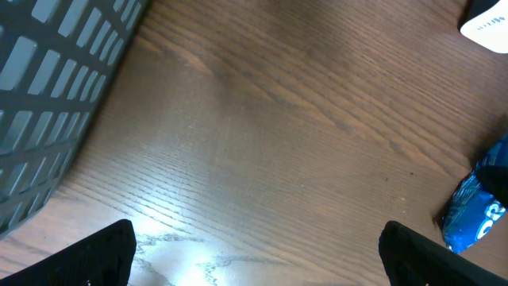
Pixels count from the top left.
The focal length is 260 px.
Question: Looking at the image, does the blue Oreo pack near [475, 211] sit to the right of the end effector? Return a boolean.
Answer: true

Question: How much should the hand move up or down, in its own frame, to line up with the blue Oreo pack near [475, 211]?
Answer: down 15.2 cm

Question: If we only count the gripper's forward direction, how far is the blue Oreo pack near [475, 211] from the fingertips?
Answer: 18.8 cm

